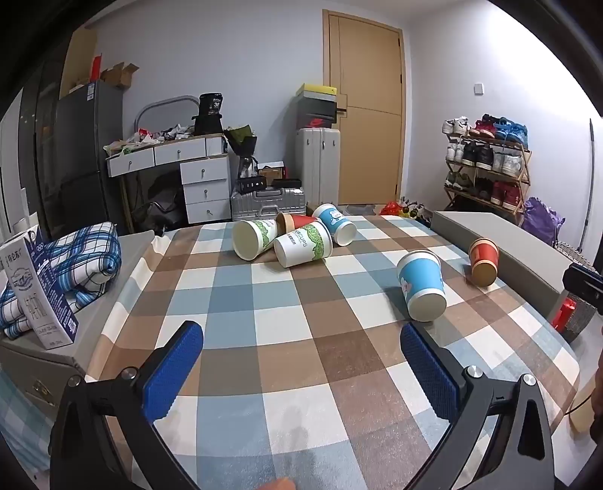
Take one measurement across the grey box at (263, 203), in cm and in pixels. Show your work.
Actual size ≈ 48.1 cm
Edges: (231, 206), (306, 201)
Size in pixels = √((306 − 231)² + (206 − 201)²) = 75 px
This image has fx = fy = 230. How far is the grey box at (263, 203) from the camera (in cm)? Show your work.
Distance from the camera = focal length × actual size ÷ size in pixels = 230 × 48.1 ÷ 75 = 147.5 cm
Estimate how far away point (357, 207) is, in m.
2.31
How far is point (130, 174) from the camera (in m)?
1.59
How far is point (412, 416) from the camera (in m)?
0.16
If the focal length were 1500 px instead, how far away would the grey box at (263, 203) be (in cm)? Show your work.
Distance from the camera = focal length × actual size ÷ size in pixels = 1500 × 48.1 ÷ 75 = 962.0 cm
